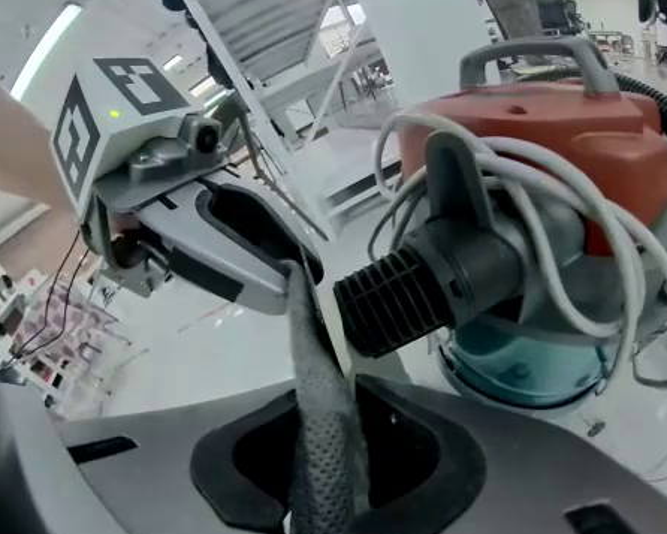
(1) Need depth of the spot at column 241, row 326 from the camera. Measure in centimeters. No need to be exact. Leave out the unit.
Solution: 80
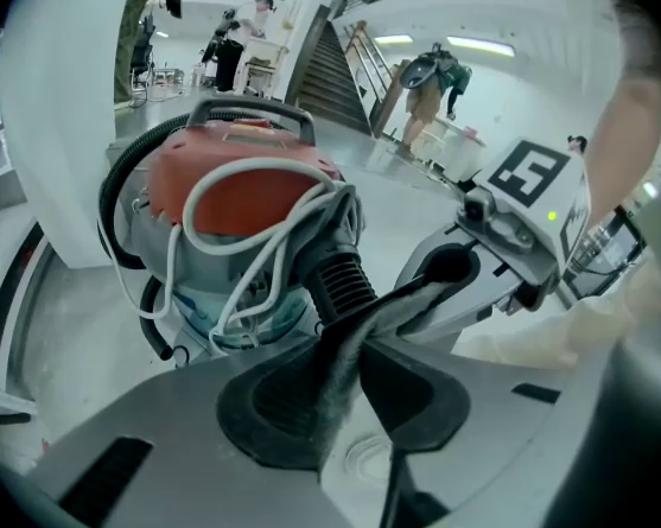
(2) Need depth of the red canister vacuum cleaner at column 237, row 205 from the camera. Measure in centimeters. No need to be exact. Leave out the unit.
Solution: 11
